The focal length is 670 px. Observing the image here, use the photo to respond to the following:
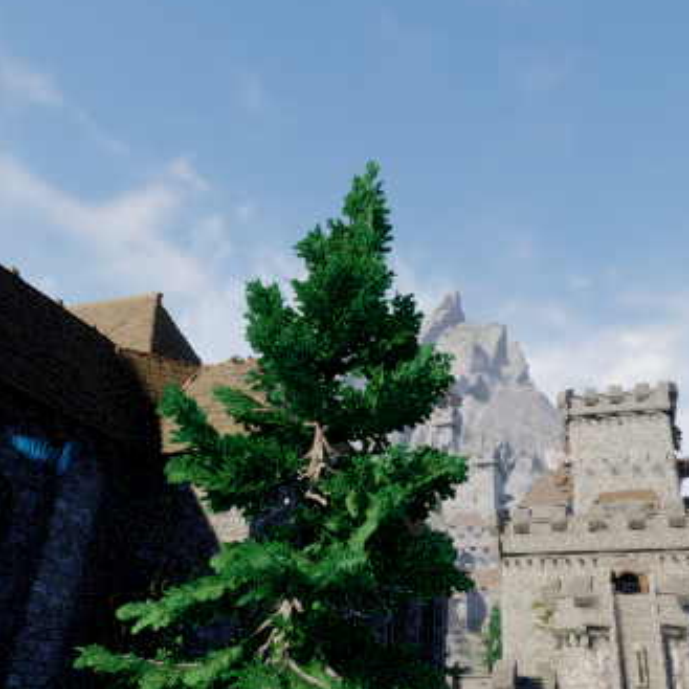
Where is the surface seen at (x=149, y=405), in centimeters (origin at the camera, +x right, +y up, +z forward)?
(-445, -152, 1648)

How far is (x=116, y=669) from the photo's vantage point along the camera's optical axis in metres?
7.56

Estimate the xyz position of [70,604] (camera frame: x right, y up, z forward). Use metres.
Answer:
(-4.98, -4.88, 12.98)

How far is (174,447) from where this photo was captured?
14834 millimetres

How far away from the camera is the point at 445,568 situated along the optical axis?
8.23 m

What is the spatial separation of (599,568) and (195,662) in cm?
4872

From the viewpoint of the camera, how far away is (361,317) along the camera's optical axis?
828 centimetres

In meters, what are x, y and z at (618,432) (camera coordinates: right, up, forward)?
(27.79, -9.07, 64.04)

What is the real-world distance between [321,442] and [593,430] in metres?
63.0

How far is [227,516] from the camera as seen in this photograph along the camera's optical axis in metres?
13.9

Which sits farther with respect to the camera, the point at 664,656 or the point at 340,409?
the point at 664,656

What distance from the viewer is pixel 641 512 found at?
49.1 metres

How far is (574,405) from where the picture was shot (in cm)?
6675

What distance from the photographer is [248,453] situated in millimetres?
7747

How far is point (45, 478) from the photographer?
43.1 feet

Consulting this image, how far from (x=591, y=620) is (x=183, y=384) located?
39.1 metres

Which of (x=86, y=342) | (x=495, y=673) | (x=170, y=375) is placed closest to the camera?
(x=86, y=342)

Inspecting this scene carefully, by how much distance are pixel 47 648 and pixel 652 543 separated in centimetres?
4709

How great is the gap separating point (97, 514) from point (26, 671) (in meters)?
3.09

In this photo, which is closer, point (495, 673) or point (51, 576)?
point (51, 576)

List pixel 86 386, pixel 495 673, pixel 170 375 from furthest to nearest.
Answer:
pixel 495 673, pixel 170 375, pixel 86 386

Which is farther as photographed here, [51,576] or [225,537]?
[225,537]

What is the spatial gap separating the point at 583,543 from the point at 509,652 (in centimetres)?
1009
